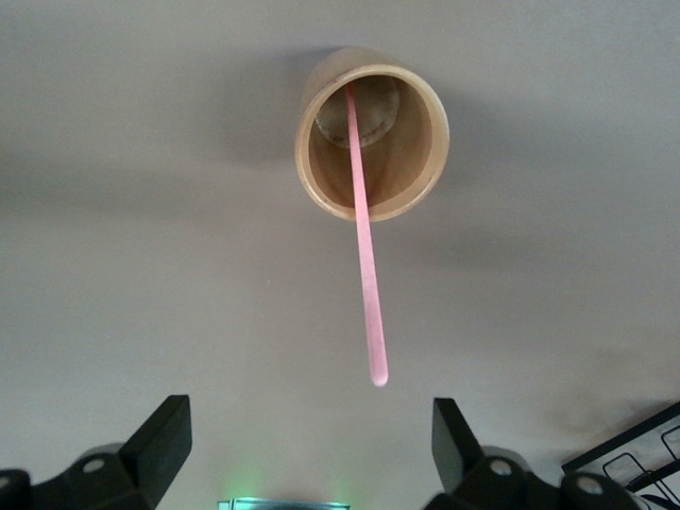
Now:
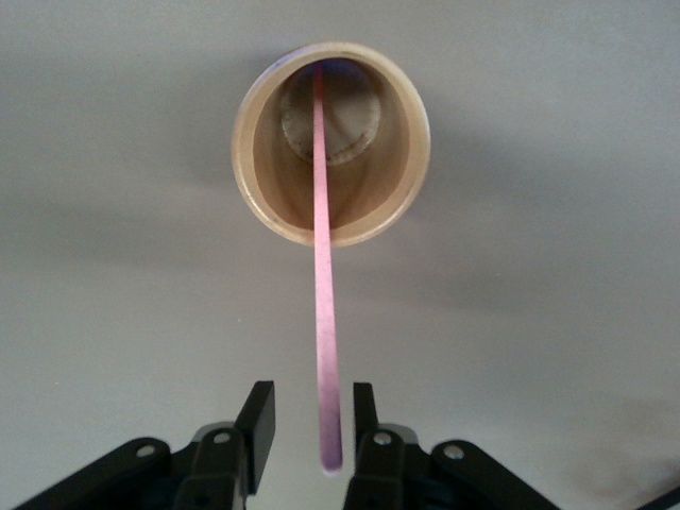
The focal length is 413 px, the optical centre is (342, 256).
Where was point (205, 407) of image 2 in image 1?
[236, 358]
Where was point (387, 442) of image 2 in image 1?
on the gripper
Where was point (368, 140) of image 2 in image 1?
[387, 127]
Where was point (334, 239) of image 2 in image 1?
[371, 215]
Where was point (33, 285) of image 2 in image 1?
[89, 252]
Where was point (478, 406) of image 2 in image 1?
[473, 356]
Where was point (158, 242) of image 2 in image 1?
[200, 214]
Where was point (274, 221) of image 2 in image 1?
[324, 201]
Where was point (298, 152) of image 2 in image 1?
[327, 137]
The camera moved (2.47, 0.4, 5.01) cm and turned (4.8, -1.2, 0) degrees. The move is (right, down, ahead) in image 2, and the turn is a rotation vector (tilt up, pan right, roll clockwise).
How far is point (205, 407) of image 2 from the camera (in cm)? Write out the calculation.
In image 1: (236, 358)
Lens distortion: small
With the camera's turn undone = (236, 358) rotated by (-4.8, 1.2, 0) degrees = (243, 395)
Shift in x = 243 - 205 = 38 px
Pixels from centre = 243 - 342 = -99 px
Depth = (focal length · move right - pixels from centre · move ahead) / shift = (413 · 2.47 - (-99) · 5.01) / 38 = (1020.11 - (-495.99)) / 38 = 1516.1 / 38 = 39.9 cm
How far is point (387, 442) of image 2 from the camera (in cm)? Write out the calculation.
In image 1: it moves with the camera, so can't triangulate
Depth by eye ≈ 11.4 cm
